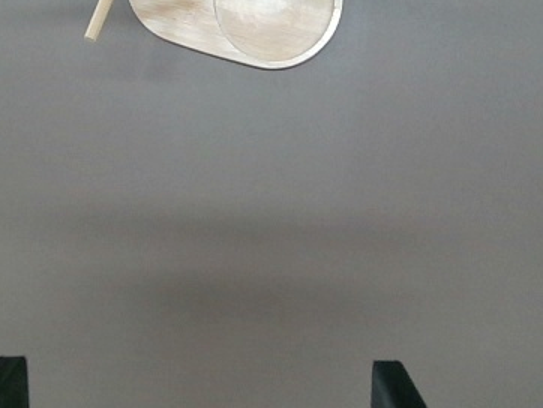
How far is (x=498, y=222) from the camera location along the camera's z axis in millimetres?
614

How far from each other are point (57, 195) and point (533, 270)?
0.50 m

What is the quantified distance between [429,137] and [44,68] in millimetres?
400

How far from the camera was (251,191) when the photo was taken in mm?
602

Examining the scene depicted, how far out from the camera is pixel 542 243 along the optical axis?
0.62 meters

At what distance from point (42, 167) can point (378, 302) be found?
0.38 m

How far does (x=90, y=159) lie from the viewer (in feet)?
1.95

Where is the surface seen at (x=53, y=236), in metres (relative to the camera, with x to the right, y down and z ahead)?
(-0.231, 0.034, 0.608)

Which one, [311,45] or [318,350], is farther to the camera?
[318,350]

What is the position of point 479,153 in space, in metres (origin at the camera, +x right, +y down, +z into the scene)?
(0.210, -0.052, 0.600)

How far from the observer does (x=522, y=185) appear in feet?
1.99

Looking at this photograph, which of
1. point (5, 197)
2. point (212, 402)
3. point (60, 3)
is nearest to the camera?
point (60, 3)

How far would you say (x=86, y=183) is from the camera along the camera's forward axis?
59.8 centimetres

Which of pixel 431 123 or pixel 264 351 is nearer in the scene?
pixel 431 123

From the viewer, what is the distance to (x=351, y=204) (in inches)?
23.91

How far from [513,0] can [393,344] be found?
371 mm

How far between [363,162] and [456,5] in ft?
0.59

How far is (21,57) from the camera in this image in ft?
1.87

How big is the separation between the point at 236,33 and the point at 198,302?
0.28 metres

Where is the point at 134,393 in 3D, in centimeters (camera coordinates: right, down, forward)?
(-15.0, 20.5, 64.3)

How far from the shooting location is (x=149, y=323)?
0.63 meters

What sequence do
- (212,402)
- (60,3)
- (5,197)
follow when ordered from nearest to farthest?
(60,3) < (5,197) < (212,402)

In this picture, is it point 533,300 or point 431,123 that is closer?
point 431,123
